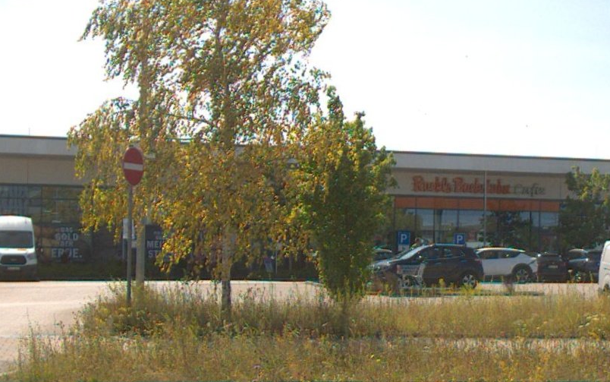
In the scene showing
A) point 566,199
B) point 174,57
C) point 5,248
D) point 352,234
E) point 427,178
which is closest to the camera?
point 174,57

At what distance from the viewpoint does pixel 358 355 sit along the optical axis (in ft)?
48.3

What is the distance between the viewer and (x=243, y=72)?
20303 mm

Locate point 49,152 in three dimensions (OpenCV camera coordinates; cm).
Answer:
(-1233, -175, 6112)

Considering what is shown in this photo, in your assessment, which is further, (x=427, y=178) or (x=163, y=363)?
(x=427, y=178)

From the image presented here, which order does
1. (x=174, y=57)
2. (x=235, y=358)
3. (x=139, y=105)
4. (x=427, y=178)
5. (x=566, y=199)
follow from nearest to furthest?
1. (x=235, y=358)
2. (x=139, y=105)
3. (x=174, y=57)
4. (x=566, y=199)
5. (x=427, y=178)

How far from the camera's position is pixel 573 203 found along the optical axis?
65.5 meters

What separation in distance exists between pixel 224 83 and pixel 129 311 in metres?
4.83

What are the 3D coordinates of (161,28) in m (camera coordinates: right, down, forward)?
(-2.40, -2.59, 21.13)

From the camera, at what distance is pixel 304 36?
2173 cm

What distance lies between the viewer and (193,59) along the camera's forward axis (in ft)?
70.4

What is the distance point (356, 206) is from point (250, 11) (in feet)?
19.5

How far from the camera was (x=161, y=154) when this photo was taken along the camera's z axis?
20420 millimetres

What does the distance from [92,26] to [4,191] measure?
4506 centimetres

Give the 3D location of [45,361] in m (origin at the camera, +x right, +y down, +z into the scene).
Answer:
(-2.72, 1.72, 13.13)

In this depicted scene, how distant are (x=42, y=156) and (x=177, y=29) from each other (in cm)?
4186

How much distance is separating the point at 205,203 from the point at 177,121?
1.52 metres

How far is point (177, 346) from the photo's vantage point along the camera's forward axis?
1526cm

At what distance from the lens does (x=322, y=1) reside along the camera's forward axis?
73.9 feet

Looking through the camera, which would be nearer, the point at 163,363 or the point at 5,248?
the point at 163,363

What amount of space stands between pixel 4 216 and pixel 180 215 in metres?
46.1

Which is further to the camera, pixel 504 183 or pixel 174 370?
pixel 504 183

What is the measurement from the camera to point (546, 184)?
71589 millimetres
